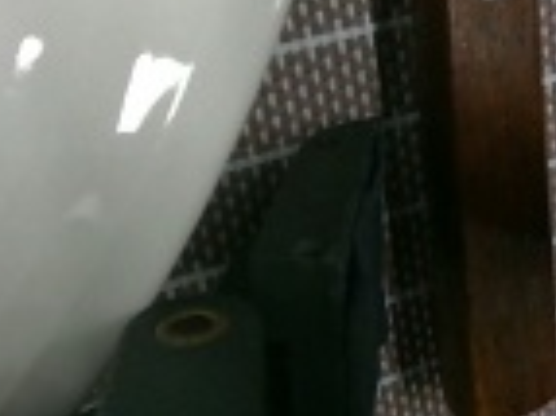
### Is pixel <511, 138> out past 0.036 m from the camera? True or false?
true

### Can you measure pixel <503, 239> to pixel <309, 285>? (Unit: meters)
Close to 0.029 m.

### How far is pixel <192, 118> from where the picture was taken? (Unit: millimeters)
62 mm.

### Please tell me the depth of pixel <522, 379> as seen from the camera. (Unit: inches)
Pixel <522, 379> sits about 3.8 in away.

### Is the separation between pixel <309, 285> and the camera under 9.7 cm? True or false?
true

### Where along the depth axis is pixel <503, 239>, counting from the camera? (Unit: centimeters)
Around 9.0 cm.

